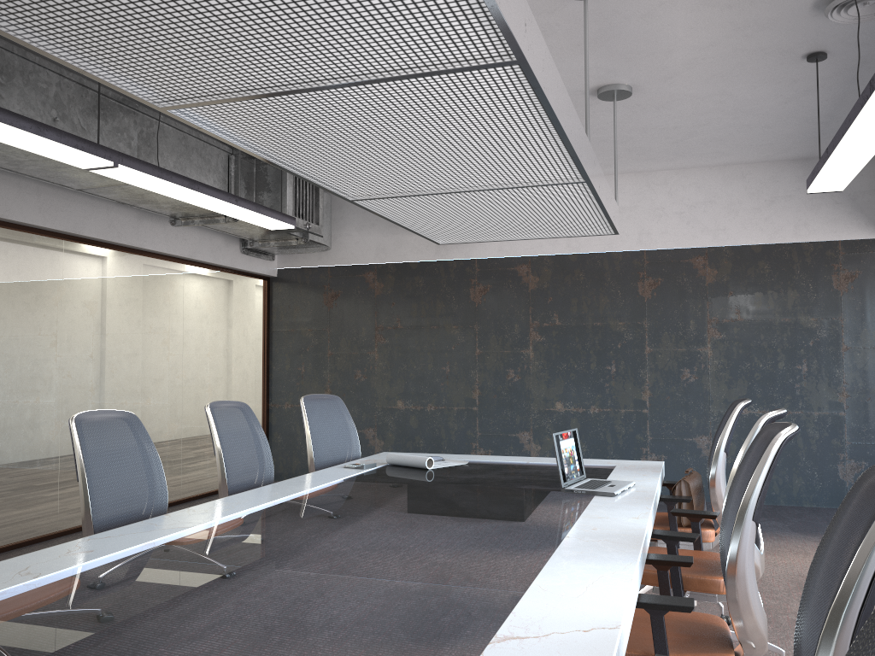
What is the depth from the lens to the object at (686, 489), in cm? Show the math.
Opposite edges: (691, 468), (678, 526)
Real span across the view ≈ 34.3 cm
Span in pixels = √((691 - 678)² + (526 - 468)²) = 59 px
Focal length ≈ 760 px
Distance from the camera = focal length × real span / span in pixels = 760 × 34.3 / 59 = 441.8 cm
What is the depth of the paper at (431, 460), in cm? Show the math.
Opposite edges: (385, 455), (468, 462)
Real span across the view ≈ 51.6 cm
Span in pixels = √((468 - 385)² + (462 - 455)²) = 83 px
Distance from the camera = focal length × real span / span in pixels = 760 × 51.6 / 83 = 472.5 cm
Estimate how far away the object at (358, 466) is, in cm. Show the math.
Opposite edges: (343, 467), (377, 466)
Real span across the view ≈ 20.5 cm
Span in pixels = √((377 - 343)² + (467 - 466)²) = 34 px
Distance from the camera = focal length × real span / span in pixels = 760 × 20.5 / 34 = 458.2 cm
